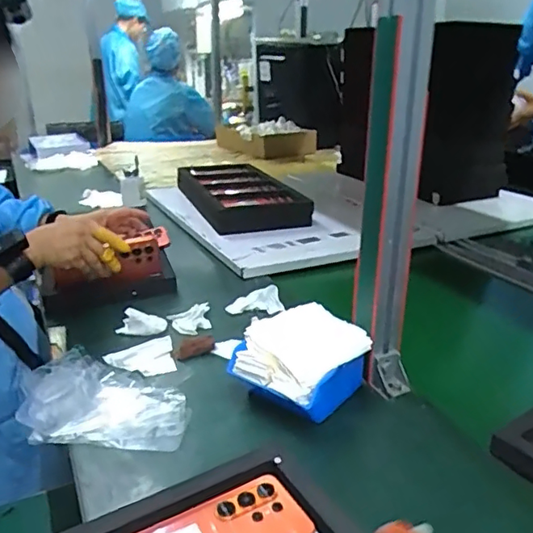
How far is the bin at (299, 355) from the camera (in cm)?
64.1
